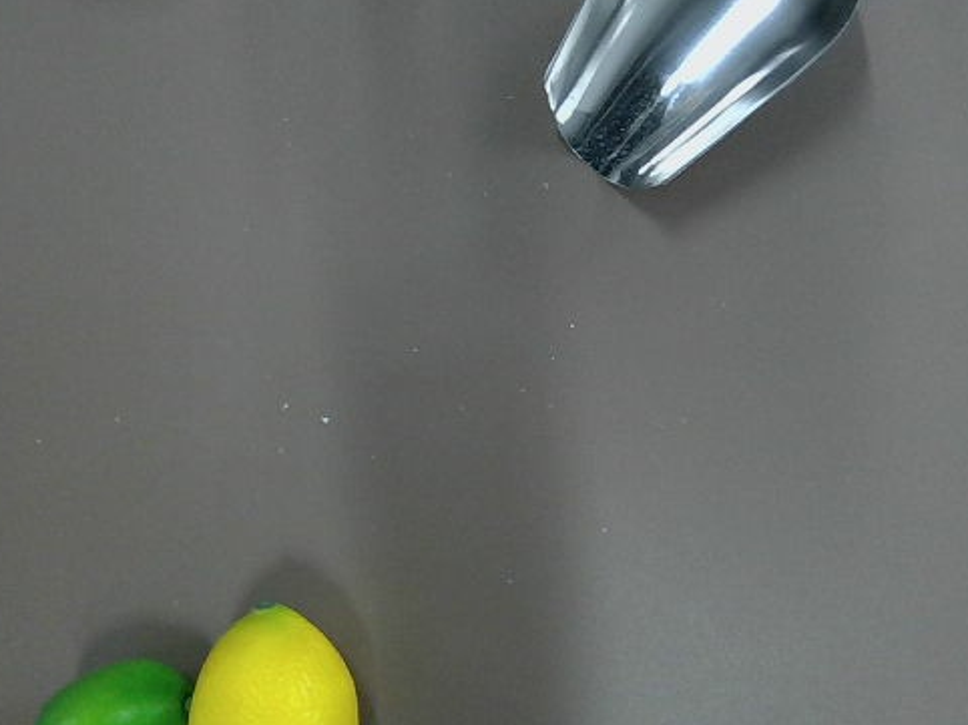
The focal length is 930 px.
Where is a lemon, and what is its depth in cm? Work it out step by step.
Pixel: (274, 699)
Edge pixels: (197, 682), (352, 682)
Size in pixels = 352 - 197 = 155 px
Real size ≈ 6.0 cm
Depth = focal length · real size / size in pixels = 930 · 6.0 / 155 = 36.0 cm
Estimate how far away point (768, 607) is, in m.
0.385
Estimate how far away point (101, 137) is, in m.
0.446
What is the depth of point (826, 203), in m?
0.396
